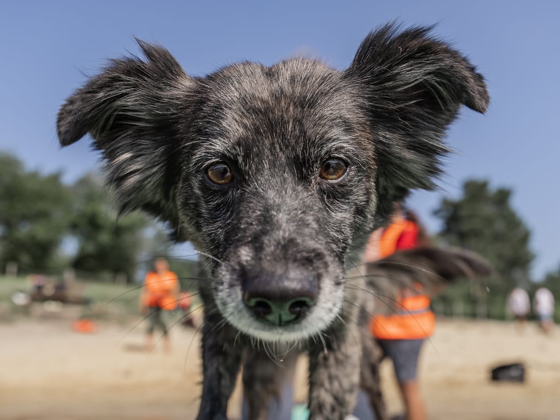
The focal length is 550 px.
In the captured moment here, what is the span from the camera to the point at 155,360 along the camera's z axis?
1293 cm

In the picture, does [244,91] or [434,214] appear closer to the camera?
[244,91]

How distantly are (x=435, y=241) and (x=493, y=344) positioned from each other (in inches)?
595

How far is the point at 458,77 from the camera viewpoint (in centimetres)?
328

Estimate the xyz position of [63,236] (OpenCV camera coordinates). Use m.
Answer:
(-25.72, 3.11, 65.43)

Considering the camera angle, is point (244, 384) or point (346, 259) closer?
point (346, 259)

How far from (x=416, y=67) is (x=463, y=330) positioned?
82.5 ft

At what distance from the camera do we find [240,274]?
2652 millimetres

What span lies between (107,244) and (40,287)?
3646 cm

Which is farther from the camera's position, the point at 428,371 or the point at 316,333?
the point at 428,371

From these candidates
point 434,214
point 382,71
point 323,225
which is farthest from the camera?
point 434,214

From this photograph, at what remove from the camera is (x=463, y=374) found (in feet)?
42.8

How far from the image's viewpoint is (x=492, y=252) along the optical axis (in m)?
67.9

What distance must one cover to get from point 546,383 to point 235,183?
11.5 m

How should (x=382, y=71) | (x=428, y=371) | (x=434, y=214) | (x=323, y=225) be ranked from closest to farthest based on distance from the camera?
(x=323, y=225) → (x=382, y=71) → (x=428, y=371) → (x=434, y=214)

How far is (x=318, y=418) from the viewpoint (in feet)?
10.7

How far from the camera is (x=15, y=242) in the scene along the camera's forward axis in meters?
63.3

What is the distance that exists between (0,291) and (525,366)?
26163 mm

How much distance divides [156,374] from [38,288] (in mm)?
19170

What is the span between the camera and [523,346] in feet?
63.1

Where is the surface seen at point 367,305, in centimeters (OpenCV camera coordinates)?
(73, 79, 460)

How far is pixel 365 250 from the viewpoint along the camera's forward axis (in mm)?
4253

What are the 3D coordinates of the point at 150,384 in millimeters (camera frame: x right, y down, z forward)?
(-2496, 3366, 10674)
